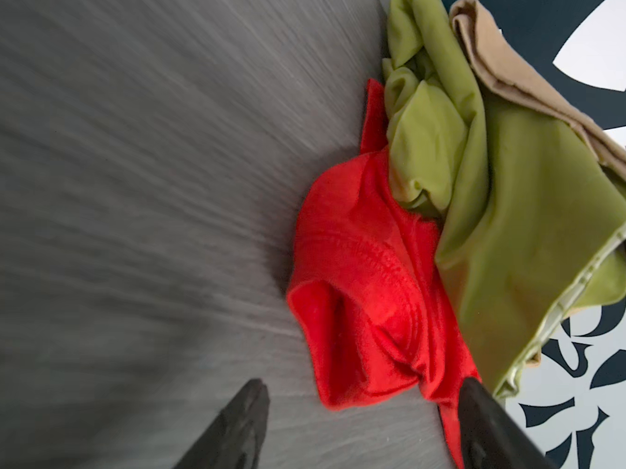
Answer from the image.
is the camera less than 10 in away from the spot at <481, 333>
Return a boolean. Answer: True
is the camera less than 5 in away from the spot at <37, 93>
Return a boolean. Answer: True
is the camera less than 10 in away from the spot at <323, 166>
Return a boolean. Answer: True
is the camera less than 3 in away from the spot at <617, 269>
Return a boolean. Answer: False
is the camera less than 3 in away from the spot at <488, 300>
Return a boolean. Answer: False
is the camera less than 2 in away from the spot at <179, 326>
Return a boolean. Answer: False
